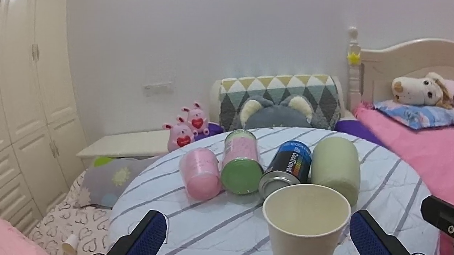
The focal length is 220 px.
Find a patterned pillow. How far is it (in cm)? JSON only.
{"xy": [417, 117], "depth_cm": 90.4}
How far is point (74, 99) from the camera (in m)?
1.483
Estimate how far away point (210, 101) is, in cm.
124.7
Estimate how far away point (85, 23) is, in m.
1.202
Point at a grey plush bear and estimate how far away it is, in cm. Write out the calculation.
Pixel: (260, 112)
Edge pixels: (240, 112), (312, 111)
Apparent span = √((312 - 240)² + (112 - 111)²) = 72 px
True span ≈ 36.6 cm
Distance from the camera = focal length × true span / apparent span = 220 × 36.6 / 72 = 111.8 cm
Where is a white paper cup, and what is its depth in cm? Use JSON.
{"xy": [306, 217], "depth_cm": 20.1}
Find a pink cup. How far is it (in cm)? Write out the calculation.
Pixel: (199, 165)
Edge pixels: (182, 179), (218, 169)
Apparent span = √((218 - 182)² + (179 - 169)²) = 37 px
True span ≈ 5.8 cm
Distance from the camera = focal length × true span / apparent span = 220 × 5.8 / 37 = 34.5 cm
